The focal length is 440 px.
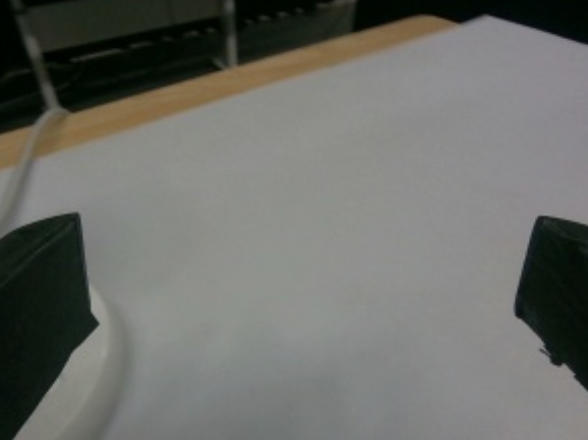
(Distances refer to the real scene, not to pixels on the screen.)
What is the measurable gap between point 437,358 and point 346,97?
274mm

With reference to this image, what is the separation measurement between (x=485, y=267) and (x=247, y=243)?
0.15m

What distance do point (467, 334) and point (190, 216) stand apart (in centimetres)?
18.3

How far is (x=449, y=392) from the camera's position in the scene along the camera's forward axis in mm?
216

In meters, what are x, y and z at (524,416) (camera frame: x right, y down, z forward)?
(0.105, 0.090, 0.209)

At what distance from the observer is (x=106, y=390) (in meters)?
0.18

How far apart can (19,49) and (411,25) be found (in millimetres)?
1284

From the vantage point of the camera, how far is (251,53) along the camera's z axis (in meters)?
1.74

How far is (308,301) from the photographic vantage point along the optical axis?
0.25m

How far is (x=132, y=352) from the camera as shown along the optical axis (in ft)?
0.72

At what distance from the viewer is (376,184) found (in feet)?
1.08

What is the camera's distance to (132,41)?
141.0 cm

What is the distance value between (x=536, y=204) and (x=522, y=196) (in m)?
0.01

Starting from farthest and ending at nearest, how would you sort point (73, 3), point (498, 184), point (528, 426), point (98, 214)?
point (73, 3)
point (498, 184)
point (98, 214)
point (528, 426)

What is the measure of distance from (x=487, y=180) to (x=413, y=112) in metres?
0.11

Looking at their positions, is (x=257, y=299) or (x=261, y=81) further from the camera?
(x=261, y=81)

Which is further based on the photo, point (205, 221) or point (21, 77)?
point (21, 77)

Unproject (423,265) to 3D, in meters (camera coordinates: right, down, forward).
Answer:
(0.078, 0.028, 0.274)

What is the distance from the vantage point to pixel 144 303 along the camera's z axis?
0.793 ft

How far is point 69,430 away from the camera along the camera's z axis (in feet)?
0.55

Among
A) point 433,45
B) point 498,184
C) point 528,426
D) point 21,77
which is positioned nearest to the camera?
point 528,426

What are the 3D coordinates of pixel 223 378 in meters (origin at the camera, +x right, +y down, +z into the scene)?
(-0.035, 0.077, 0.213)

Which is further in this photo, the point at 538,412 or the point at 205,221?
the point at 205,221
